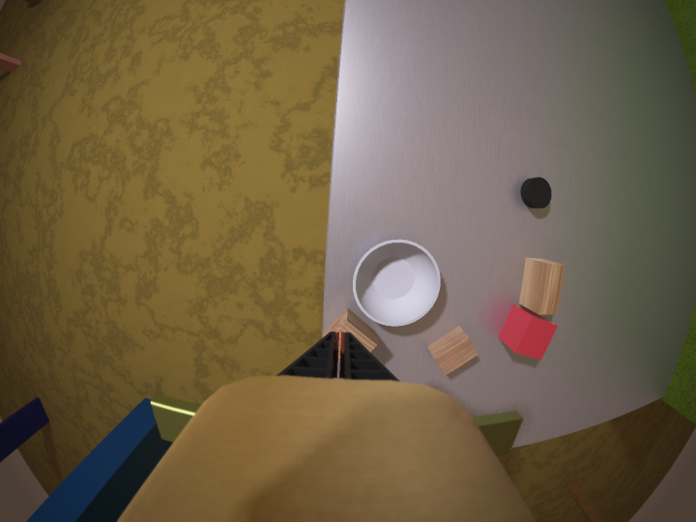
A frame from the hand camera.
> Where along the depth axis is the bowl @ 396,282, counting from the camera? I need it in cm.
roughly 32.4 centimeters
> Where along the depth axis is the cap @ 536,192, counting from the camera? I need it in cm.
roughly 29.2 centimeters
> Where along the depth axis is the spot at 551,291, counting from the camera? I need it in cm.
roughly 28.0 centimeters
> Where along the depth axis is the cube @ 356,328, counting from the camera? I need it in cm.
roughly 29.3 centimeters
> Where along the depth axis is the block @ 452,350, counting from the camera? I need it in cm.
roughly 30.5 centimeters
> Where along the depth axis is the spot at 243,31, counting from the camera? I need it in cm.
roughly 83.9 centimeters
